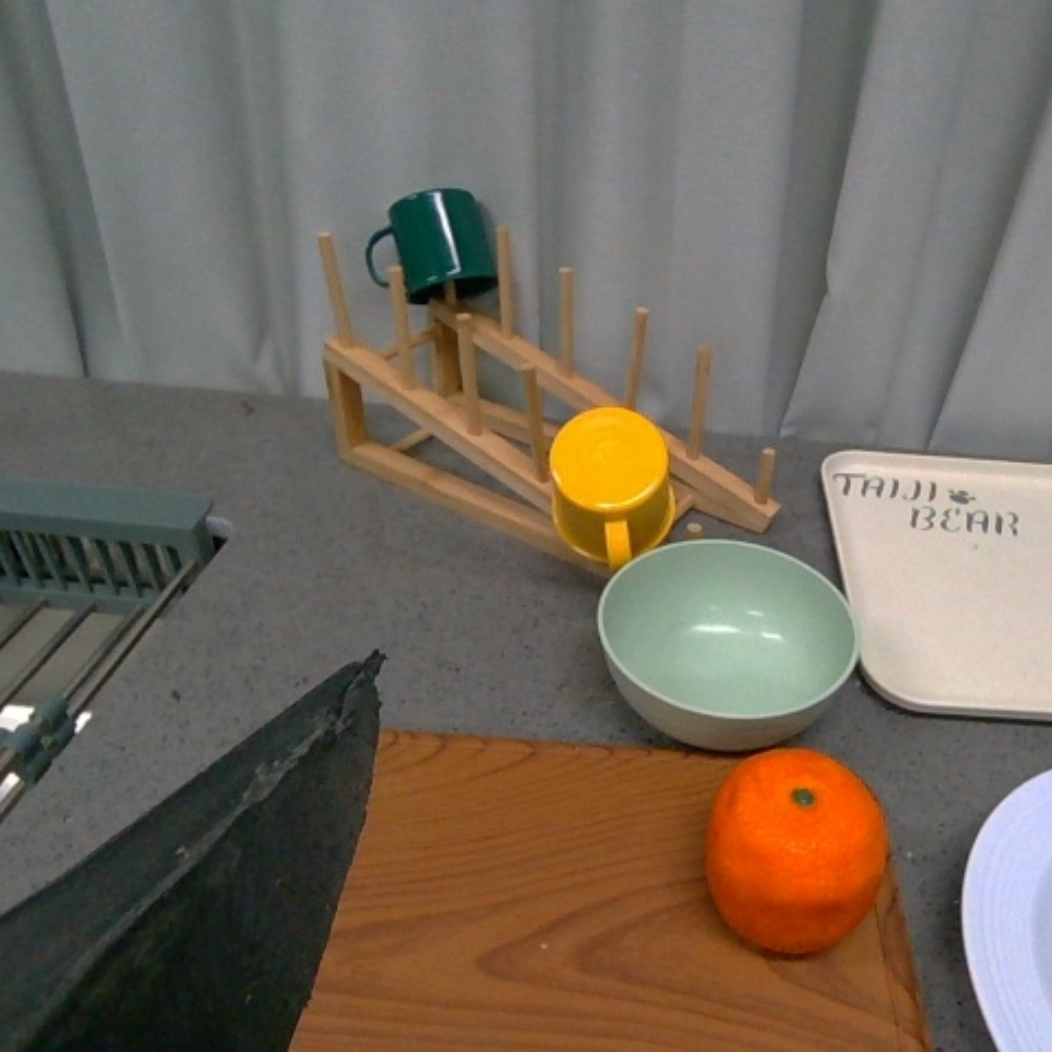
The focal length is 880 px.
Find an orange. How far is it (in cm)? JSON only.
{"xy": [796, 831], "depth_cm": 33.2}
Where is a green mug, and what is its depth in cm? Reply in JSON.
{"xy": [437, 224], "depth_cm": 64.7}
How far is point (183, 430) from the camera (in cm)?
71.8
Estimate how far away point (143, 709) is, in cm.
46.9
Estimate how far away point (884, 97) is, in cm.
57.7
